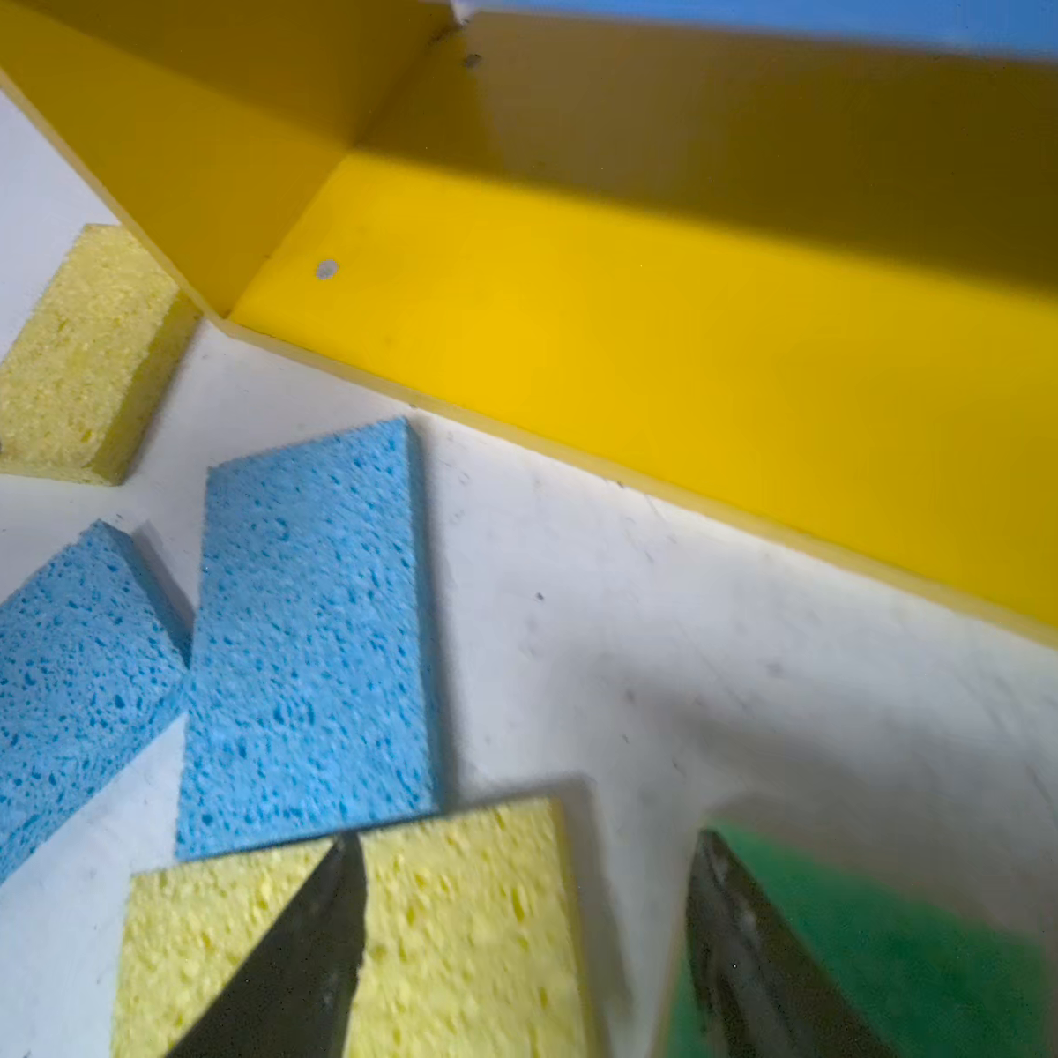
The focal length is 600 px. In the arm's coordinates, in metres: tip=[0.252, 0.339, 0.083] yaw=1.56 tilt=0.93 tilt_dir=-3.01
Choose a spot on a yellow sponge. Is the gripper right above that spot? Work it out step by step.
Yellow sponge: pixel (463, 915)
Going straight down, the gripper lands at: (567, 849)
Error right in the picture ≈ -0.026 m
Error up in the picture ≈ -0.013 m
Picture right, in the arm's axes = (cos(yaw), sin(yaw)) = (cos(1.56), sin(1.56)) = (0.011, 1.000)
Picture up, in the arm's axes = (-sin(yaw), cos(yaw)) = (-1.000, 0.011)
Move = error right * picture right + error up * picture up = -0.026 * (0.011, 1.000) + (-0.013) * (-1.000, 0.011) = (0.013, -0.026) m
Goal = tip + move = (0.252, 0.339) + (0.013, -0.026) = (0.265, 0.313) m
Distance to move = sqrt(0.013^2 + (-0.026)^2) = 0.029 m
Lined up (within 0.02 m)? 0.029 >= 0.02, so no
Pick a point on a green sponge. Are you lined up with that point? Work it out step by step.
Green sponge: pixel (875, 944)
Going straight down, the gripper lands at: (567, 849)
Error right in the picture ≈ 0.065 m
Error up in the picture ≈ -0.017 m
Picture right, in the arm's axes = (cos(yaw), sin(yaw)) = (cos(1.56), sin(1.56)) = (0.011, 1.000)
Picture up, in the arm's axes = (-sin(yaw), cos(yaw)) = (-1.000, 0.011)
Move = error right * picture right + error up * picture up = 0.065 * (0.011, 1.000) + (-0.017) * (-1.000, 0.011) = (0.018, 0.065) m
Goal = tip + move = (0.252, 0.339) + (0.018, 0.065) = (0.270, 0.404) m
Distance to move = sqrt(0.018^2 + 0.065^2) = 0.067 m
Lined up (within 0.02 m)? 0.067 >= 0.02, so no
